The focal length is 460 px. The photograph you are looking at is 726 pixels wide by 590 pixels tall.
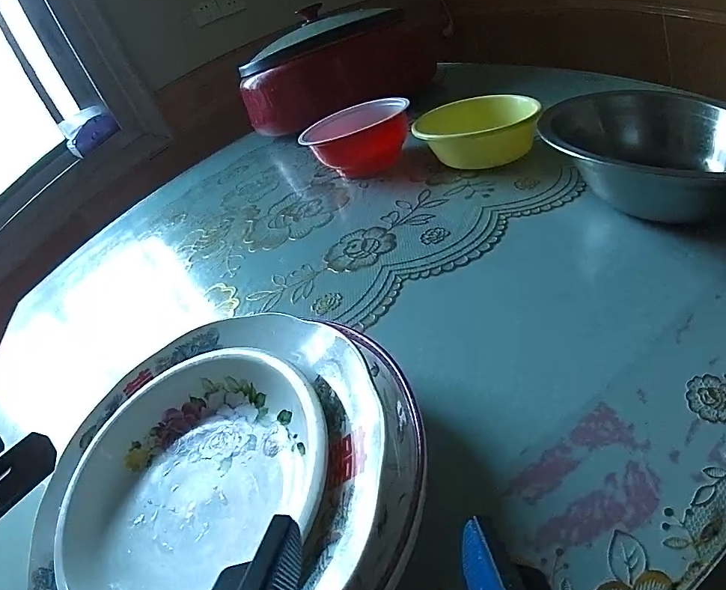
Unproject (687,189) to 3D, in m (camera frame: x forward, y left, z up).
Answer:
(0.211, -0.179, 0.072)

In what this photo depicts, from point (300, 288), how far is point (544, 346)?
0.599 feet

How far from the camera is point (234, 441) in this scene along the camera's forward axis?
20.6 cm

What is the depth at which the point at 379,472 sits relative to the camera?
0.133 meters

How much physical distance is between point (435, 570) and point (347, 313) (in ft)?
0.563

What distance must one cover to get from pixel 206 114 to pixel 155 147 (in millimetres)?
193

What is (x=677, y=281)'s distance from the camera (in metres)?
0.215

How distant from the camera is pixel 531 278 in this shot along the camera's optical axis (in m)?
0.256

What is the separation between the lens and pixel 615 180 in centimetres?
24.1

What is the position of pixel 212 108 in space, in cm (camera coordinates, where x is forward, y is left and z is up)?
(138.2, 48.5, 63.4)

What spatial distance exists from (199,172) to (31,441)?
741 millimetres

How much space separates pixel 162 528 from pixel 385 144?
373 mm

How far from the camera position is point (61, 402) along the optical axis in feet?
1.184

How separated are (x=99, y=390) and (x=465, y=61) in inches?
70.66

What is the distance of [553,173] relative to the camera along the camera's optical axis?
1.142ft

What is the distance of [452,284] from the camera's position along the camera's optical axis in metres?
0.275

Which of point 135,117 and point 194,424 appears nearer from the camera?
point 194,424

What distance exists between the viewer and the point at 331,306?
0.989 feet

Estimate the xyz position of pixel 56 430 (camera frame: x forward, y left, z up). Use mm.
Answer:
(330, 274, -102)

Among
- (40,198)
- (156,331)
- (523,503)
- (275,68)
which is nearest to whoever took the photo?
(523,503)

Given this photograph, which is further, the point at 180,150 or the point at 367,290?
the point at 180,150

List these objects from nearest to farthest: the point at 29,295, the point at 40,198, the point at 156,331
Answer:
the point at 156,331, the point at 29,295, the point at 40,198
